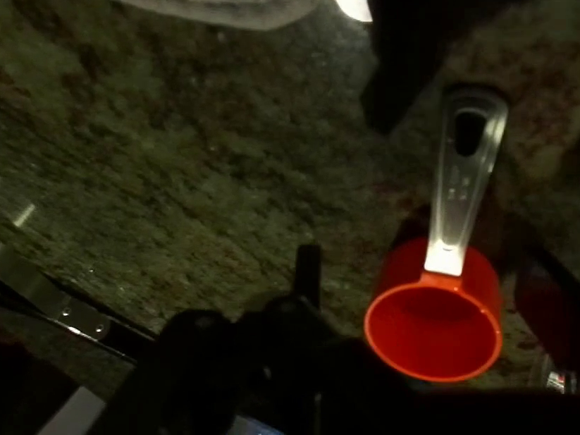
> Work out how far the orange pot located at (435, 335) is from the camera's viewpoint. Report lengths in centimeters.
The orange pot located at (435, 335) sits about 21.9cm away.
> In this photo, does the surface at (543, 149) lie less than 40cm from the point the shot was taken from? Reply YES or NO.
YES.
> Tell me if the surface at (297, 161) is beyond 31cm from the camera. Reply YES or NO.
NO.
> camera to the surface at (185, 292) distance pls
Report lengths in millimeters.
Somewhere near 326mm.
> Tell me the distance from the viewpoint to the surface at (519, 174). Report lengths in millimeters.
It's roughly 173mm from the lens.
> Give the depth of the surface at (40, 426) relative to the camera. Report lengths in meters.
Close to 1.238m.
